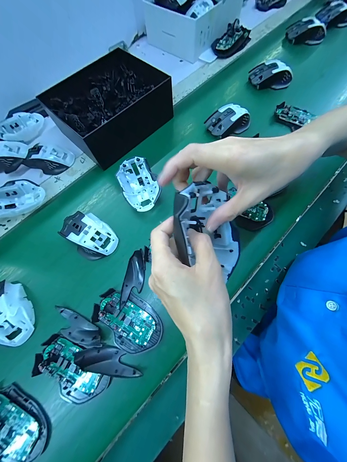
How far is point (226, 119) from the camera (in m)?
0.382
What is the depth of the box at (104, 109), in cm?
39.5
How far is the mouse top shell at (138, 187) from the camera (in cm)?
34.9
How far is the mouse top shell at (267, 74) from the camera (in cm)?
44.7
